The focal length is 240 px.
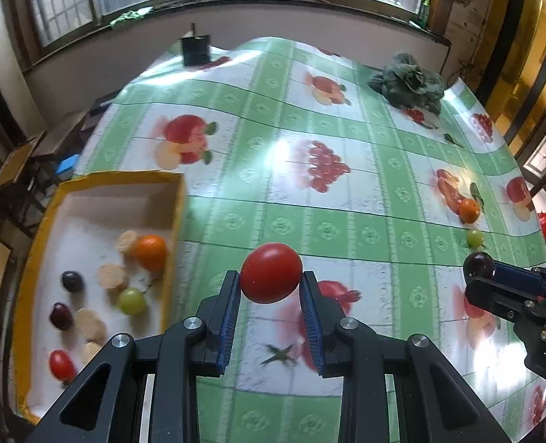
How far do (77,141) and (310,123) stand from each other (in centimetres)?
149.9

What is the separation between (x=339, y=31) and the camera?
899mm

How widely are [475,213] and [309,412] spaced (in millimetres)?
316

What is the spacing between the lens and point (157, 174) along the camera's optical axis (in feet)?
0.738

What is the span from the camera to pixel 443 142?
0.365 m

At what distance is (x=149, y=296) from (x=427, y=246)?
310mm

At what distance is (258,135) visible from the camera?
0.325m

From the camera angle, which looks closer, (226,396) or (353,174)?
(226,396)

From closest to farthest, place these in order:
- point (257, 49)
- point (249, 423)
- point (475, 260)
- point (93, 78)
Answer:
point (475, 260) < point (249, 423) < point (257, 49) < point (93, 78)

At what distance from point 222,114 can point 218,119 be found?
13 millimetres

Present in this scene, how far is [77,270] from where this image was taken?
0.202m

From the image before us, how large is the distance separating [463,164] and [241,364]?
0.472m

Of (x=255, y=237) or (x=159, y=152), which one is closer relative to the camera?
(x=255, y=237)

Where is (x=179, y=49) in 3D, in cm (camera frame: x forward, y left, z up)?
(38.9, 19.6, 36.6)

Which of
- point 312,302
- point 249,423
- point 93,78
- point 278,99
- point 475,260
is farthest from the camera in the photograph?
point 93,78

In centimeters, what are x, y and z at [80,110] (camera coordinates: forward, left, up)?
(92.9, 107.9, 62.9)

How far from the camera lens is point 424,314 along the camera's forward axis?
0.205 meters

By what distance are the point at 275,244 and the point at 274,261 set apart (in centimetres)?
1.1

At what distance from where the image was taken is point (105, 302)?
0.192m

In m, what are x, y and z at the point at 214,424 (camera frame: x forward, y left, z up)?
(0.148, 0.049, -0.174)

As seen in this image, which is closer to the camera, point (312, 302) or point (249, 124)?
point (312, 302)

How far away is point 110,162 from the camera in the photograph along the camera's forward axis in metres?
0.266

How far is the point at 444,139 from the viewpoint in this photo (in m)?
0.373
